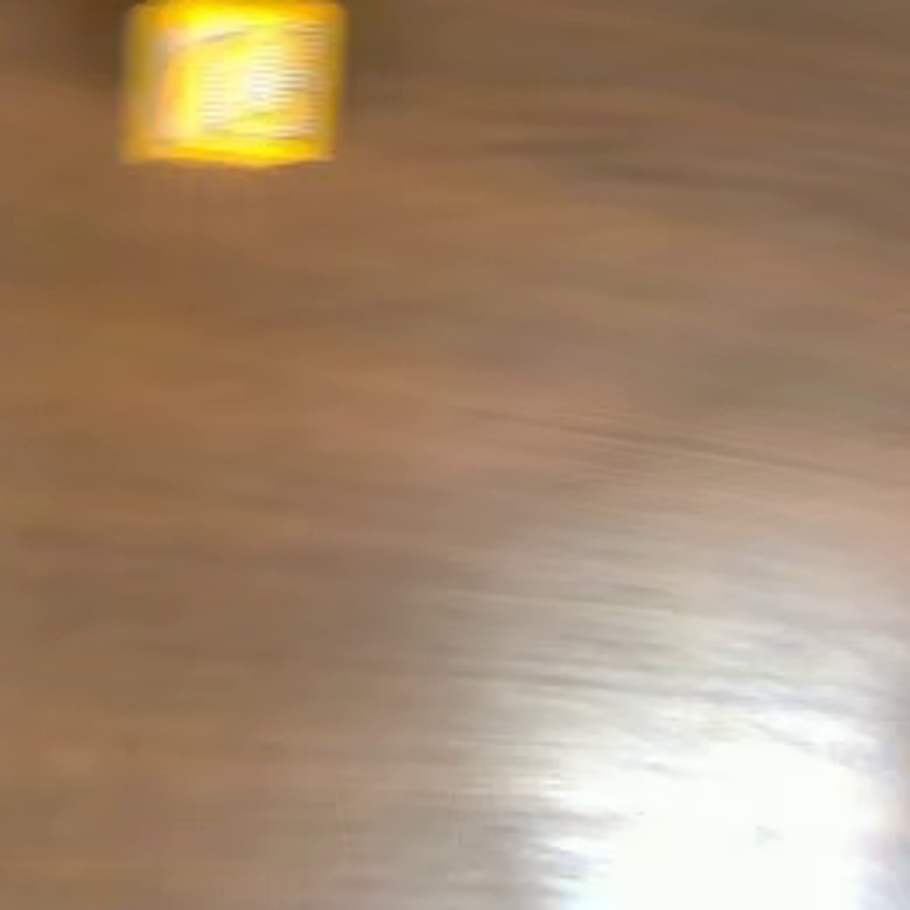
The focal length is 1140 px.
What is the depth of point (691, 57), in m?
0.27
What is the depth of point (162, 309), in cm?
26.7
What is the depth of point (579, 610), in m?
0.30
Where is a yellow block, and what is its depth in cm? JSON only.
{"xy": [232, 50], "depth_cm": 22.7}
